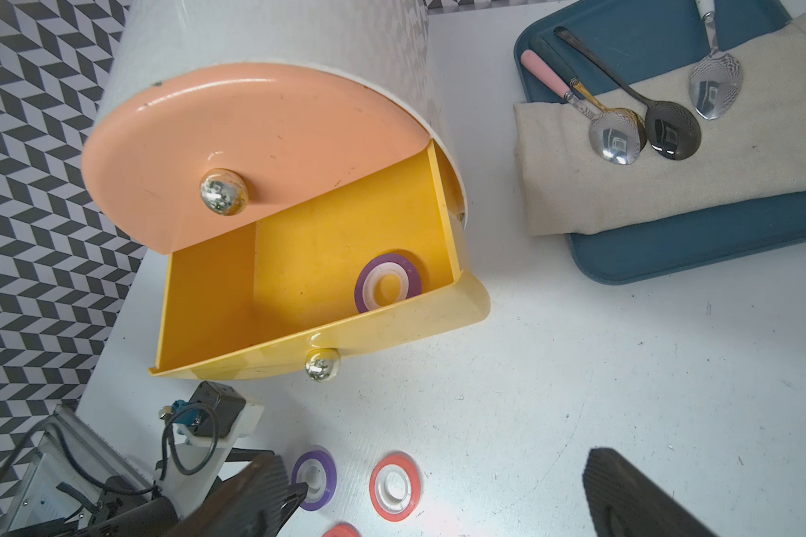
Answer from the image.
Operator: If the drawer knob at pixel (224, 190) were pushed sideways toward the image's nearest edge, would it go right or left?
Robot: left
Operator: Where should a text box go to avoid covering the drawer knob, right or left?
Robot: right
